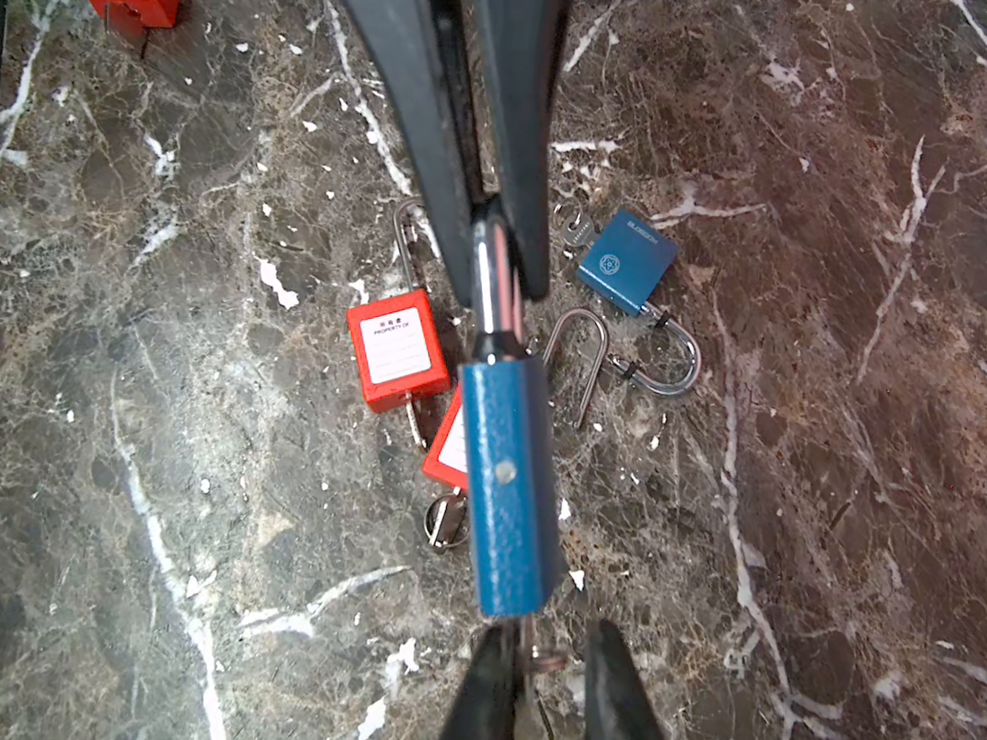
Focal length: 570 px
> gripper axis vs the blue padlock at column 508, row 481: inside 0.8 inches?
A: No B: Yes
A
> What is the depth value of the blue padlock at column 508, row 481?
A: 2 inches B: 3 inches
B
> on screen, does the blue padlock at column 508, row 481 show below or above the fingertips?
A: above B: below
A
